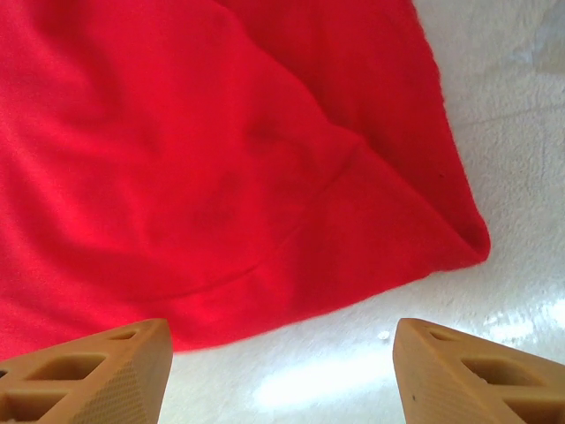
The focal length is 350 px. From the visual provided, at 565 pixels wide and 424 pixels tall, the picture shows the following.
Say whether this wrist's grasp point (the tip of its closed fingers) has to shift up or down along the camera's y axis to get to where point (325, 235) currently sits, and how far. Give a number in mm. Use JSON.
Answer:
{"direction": "up", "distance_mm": 26}

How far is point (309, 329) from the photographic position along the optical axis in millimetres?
125

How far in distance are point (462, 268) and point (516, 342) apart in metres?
0.034

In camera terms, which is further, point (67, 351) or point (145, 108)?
point (145, 108)

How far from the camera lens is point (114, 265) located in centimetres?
13.3

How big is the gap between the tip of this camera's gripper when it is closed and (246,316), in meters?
0.028

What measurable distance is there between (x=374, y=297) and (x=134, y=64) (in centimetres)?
11.1

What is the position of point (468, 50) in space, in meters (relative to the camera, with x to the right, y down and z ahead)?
(0.050, -0.043, 0.092)

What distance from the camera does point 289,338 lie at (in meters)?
0.128

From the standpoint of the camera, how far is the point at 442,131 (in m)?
0.094

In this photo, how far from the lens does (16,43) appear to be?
4.81 inches

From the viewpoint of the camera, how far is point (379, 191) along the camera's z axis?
101 millimetres

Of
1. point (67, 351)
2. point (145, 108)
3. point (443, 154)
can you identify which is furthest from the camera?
point (145, 108)

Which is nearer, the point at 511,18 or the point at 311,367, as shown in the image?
the point at 511,18

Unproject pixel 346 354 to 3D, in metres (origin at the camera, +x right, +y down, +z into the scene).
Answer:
(0.023, 0.051, 0.123)

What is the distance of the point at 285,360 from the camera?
131mm

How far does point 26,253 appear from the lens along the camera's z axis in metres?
0.139

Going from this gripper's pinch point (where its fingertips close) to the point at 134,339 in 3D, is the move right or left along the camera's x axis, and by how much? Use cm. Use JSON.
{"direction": "left", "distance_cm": 3.4}

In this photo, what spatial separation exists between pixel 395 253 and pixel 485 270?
28mm

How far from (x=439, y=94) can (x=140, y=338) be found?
0.097 m

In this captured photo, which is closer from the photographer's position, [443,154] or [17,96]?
[443,154]

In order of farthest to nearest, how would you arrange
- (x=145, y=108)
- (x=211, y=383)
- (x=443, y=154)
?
(x=211, y=383) → (x=145, y=108) → (x=443, y=154)

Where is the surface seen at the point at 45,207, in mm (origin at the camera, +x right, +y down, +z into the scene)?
(-92, -1, 135)

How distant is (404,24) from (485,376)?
0.087 meters

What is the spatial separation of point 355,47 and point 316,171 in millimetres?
36

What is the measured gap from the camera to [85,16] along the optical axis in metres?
0.115

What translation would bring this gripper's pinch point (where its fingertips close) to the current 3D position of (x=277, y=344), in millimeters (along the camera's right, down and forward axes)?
(-2, 17, 37)
